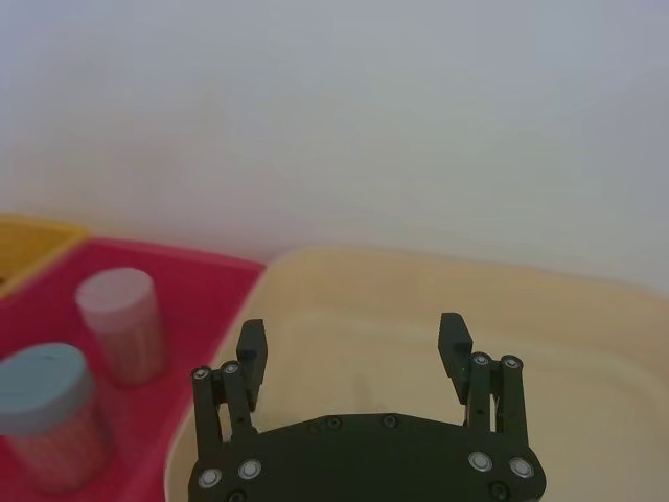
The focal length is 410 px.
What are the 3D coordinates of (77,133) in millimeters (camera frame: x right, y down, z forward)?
(-233, -106, 368)

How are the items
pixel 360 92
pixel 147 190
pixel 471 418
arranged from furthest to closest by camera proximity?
pixel 147 190, pixel 360 92, pixel 471 418

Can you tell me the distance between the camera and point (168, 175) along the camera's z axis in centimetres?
37.5

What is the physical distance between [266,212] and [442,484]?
30.9 cm

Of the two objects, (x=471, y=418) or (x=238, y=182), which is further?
(x=238, y=182)

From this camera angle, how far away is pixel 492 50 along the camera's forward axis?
26.0 centimetres

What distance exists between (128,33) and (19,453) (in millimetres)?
291

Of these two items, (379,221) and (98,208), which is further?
(98,208)

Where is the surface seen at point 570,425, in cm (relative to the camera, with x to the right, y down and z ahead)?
(18.0, 13.4, 31.3)

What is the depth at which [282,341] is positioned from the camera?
36.2 cm

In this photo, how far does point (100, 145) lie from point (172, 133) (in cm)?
7.7

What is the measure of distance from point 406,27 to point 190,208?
9.73 inches

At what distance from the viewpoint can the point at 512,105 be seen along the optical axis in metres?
0.278

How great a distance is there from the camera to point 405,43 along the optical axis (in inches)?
10.68

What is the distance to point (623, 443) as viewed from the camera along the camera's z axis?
0.303 m

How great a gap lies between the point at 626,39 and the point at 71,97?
415mm

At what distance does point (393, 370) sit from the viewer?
351mm

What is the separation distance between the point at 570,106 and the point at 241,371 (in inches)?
10.40

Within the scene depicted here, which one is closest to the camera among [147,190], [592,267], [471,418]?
[471,418]

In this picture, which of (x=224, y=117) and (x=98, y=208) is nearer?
(x=224, y=117)

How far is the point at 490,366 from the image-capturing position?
0.493 ft

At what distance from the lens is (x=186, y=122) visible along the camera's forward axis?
0.342 metres

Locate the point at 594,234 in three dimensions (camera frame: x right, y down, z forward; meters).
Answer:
(0.205, -0.013, 0.323)
